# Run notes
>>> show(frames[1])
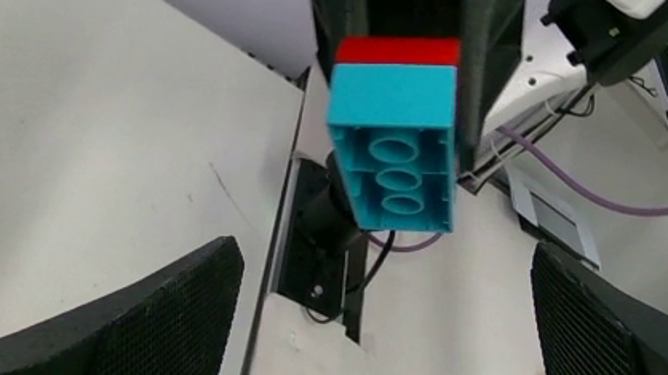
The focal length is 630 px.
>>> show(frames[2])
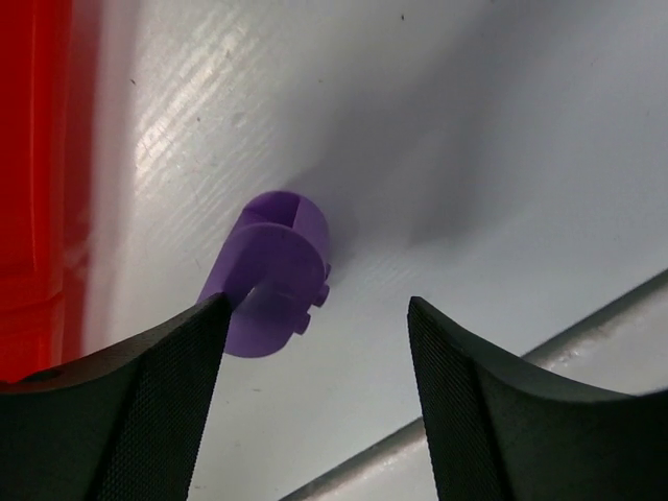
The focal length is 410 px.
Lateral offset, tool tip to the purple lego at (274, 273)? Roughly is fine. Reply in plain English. Roughly 15mm left.
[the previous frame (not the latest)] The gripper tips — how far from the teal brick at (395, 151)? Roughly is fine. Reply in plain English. Around 31mm to the teal brick at (395, 151).
